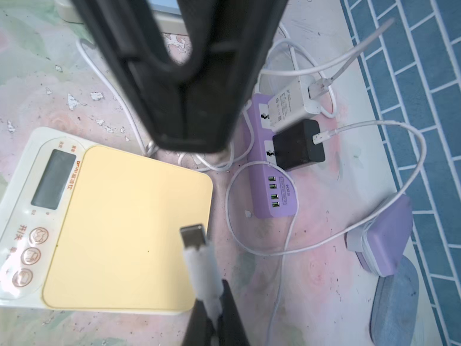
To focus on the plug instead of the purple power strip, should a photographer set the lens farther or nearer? nearer
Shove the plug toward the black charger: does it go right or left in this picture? right
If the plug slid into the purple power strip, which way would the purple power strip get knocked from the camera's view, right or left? right
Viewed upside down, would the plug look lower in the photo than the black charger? no
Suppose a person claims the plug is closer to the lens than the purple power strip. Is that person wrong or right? right
